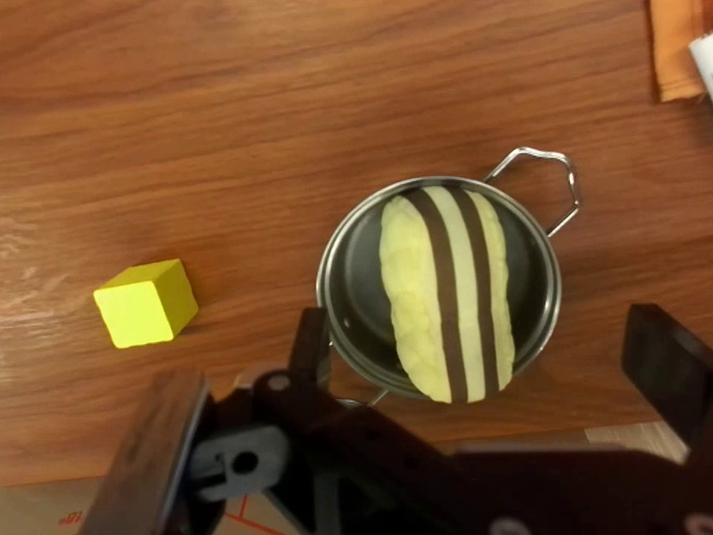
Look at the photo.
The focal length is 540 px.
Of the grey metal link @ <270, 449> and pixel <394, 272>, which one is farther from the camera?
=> pixel <394, 272>
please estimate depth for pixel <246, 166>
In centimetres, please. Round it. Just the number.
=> 25
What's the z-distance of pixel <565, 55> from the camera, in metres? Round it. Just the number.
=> 0.22
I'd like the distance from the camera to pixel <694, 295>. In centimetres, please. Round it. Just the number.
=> 25
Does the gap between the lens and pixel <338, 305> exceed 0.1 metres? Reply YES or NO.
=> YES.
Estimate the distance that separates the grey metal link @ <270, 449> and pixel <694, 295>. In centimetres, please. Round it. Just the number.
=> 22
